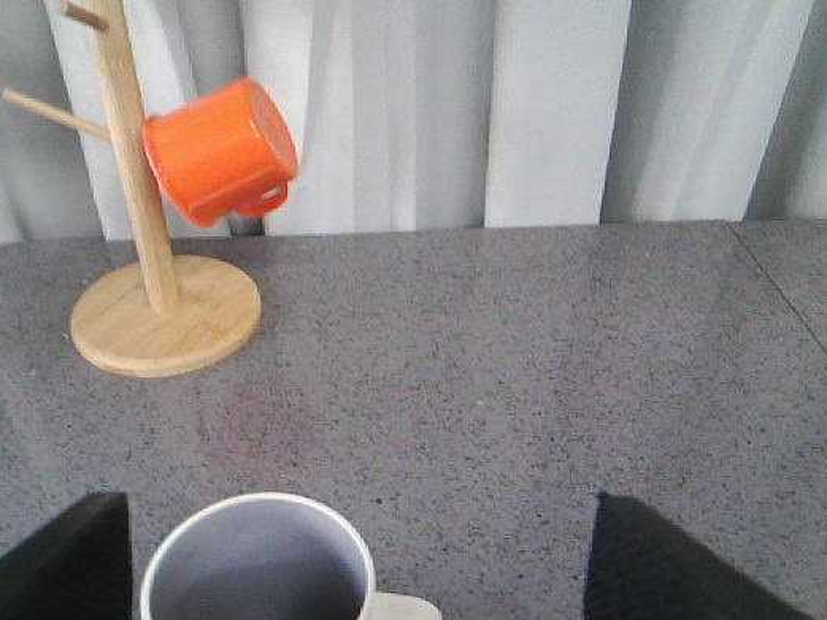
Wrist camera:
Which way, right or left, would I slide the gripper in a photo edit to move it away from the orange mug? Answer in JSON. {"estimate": "right"}
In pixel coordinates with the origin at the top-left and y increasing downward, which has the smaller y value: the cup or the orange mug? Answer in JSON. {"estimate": "the orange mug"}
